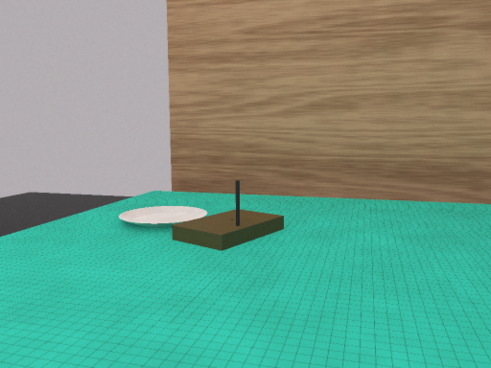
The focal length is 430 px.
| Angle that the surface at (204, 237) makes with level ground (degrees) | 89 |
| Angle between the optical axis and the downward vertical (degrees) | 82 |
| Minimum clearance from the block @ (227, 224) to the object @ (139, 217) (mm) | 30 |
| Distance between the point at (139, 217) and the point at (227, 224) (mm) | 220 |
